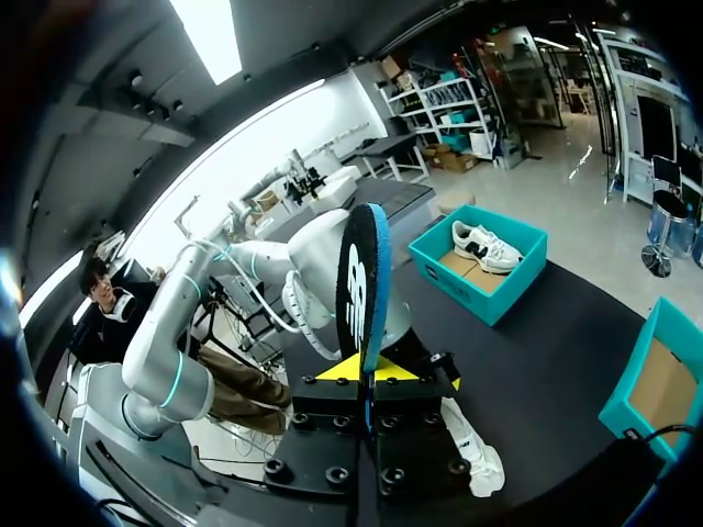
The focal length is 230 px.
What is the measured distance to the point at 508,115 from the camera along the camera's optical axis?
2353mm

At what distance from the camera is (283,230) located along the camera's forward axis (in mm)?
2258

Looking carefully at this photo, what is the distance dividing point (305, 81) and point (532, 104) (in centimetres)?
491.8

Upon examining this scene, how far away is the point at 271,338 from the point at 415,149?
333.6cm

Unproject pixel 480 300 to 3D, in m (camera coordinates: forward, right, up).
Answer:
(0.540, 0.286, -0.077)

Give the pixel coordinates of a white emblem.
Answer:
(363, 290)

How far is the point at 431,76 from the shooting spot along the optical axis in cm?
249.5

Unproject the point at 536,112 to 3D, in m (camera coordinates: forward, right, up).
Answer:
(3.252, 3.819, 3.595)

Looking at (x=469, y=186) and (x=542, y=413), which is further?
(x=469, y=186)

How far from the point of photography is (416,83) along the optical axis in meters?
2.839

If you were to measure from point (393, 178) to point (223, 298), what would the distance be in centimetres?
341.5

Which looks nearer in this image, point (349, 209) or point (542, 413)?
point (542, 413)

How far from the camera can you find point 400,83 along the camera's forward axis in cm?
342.0

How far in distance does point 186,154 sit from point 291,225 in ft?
11.256

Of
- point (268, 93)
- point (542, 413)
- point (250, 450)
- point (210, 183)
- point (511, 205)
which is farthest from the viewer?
point (210, 183)

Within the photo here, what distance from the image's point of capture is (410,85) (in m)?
3.177

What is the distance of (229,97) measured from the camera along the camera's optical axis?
2854 millimetres

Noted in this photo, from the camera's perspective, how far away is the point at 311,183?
150.7 cm
